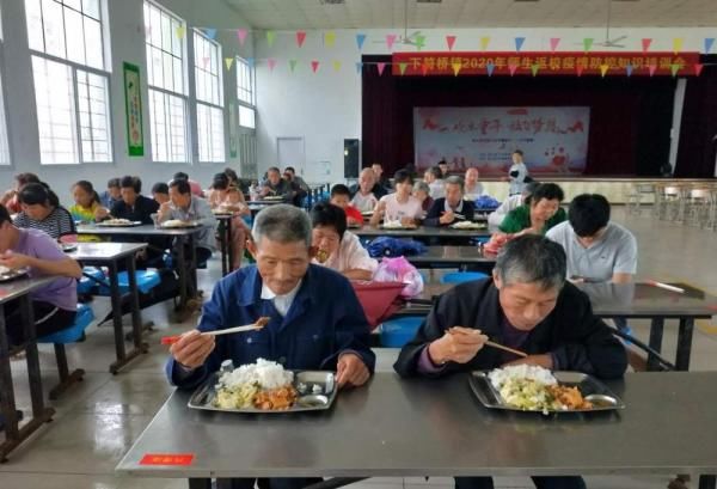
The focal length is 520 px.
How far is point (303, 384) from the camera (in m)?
1.299
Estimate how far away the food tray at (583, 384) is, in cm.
133.4
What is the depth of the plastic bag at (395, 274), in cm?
270.1
